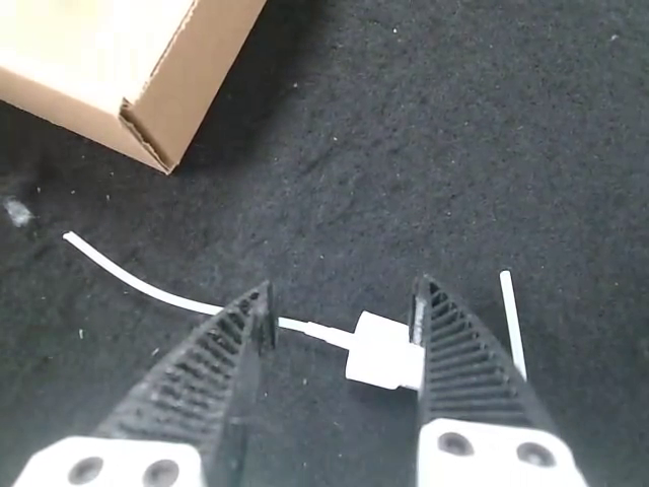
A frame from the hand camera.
What distance separates the loose white tube at pixel (512, 325) from the camera?
A) 17 centimetres
B) 11 centimetres
A
Where along the depth axis is pixel (154, 315), counting from the camera?
A) 17 centimetres
B) 25 centimetres
C) 12 centimetres
A
At what distance from the camera does pixel (273, 238) appear?
A) 26 centimetres
B) 18 centimetres
C) 39 centimetres
B
Give the depth of pixel (563, 123) relative to the camera.
A) 39 centimetres
B) 9 centimetres
C) 19 centimetres
D) 82 centimetres
C
How far is pixel (295, 176) from where the picture was taken?
A) 18 centimetres
B) 10 centimetres
A
Report the depth value at pixel (75, 128).
A) 11 centimetres
B) 29 centimetres
C) 18 centimetres
C
Guess how far pixel (555, 163) is from the lens.
A) 18 centimetres
B) 11 centimetres
C) 30 centimetres
A
